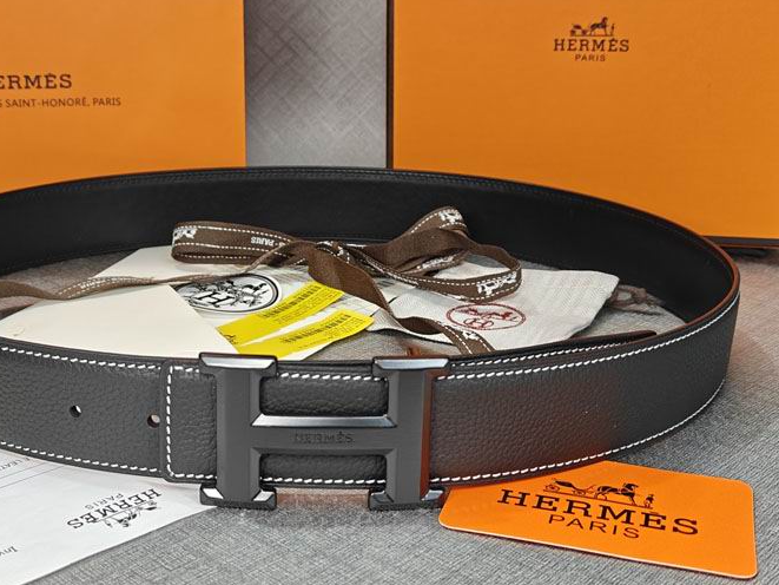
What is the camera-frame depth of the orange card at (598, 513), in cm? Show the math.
Opposite edges: (447, 495), (756, 542)
Real size across the line of sight ≈ 9.4 cm
Size in the image = √((756 − 447)² + (542 − 495)²) = 313 px
Focal length ≈ 1130 px
Depth = focal length × real size / size in the image = 1130 × 9.4 / 313 = 33.9 cm
